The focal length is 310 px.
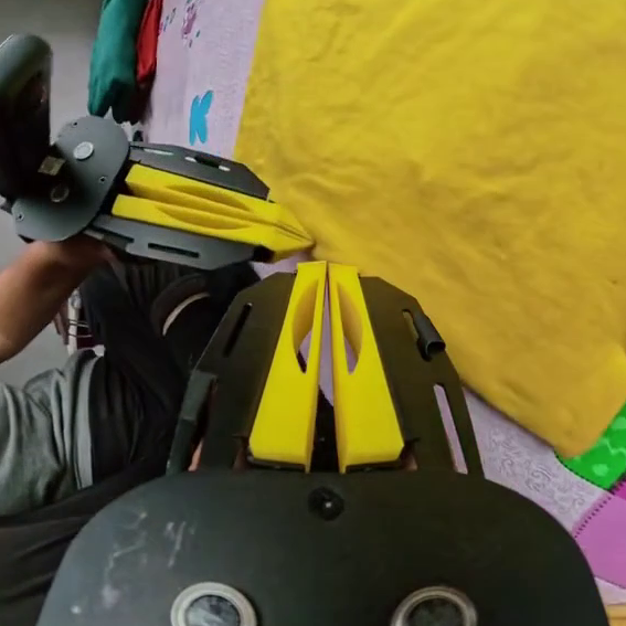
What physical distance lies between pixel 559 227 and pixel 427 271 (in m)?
0.068

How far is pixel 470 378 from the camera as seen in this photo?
0.151m

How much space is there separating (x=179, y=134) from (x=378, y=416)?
570 mm

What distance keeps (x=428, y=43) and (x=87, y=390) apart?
1.676ft

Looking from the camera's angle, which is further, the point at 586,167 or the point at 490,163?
the point at 490,163

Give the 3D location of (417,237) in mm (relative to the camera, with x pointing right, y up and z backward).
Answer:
(54, 37, -149)

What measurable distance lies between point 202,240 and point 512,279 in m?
0.143

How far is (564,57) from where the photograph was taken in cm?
6.8

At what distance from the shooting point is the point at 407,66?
4.78 inches

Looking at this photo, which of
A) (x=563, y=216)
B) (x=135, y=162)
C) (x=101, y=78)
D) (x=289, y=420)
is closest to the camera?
(x=289, y=420)

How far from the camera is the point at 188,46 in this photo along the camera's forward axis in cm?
38.1

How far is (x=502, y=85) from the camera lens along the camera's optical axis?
92mm

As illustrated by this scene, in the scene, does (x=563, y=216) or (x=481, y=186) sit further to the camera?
(x=481, y=186)

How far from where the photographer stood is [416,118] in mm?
127

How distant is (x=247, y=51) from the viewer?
252 millimetres

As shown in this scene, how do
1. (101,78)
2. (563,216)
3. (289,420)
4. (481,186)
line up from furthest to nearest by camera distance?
1. (101,78)
2. (481,186)
3. (563,216)
4. (289,420)

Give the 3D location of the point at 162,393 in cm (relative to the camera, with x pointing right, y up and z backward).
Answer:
(-21.0, -11.8, -40.7)

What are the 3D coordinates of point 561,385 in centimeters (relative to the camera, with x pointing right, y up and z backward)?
(11.1, -3.8, -11.3)

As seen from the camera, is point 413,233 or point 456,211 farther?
point 413,233

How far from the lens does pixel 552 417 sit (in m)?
0.118

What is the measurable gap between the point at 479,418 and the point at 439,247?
104mm

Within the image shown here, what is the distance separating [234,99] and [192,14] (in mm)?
302

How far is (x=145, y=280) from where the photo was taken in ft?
1.181
